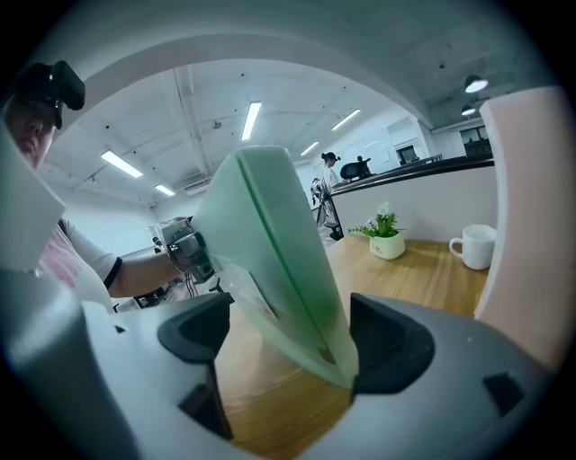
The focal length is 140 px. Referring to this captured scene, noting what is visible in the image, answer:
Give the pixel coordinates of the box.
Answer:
(271, 243)

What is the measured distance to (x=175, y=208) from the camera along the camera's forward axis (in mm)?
4541

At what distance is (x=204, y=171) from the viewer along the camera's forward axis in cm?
439.0

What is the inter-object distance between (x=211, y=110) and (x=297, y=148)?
389.0 cm

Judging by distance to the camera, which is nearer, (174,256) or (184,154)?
(174,256)

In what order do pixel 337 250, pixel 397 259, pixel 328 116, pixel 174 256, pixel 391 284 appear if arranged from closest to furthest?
pixel 174 256 < pixel 391 284 < pixel 397 259 < pixel 337 250 < pixel 328 116

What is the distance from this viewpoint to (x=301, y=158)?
17.863ft

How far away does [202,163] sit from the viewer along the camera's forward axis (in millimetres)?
3924

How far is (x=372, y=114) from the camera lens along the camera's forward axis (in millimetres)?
3267

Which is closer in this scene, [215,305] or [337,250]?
[215,305]

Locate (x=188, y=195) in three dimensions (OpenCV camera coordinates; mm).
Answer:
(-4010, -1229, 4714)

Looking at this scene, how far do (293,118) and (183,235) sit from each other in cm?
475.8

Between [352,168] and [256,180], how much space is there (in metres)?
1.28

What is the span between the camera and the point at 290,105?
2948mm

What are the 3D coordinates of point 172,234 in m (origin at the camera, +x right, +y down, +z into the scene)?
(-0.228, 0.018, 0.221)

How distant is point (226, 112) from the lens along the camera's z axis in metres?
2.50

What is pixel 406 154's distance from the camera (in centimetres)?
317.0

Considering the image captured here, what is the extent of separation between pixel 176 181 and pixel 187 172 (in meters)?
0.65
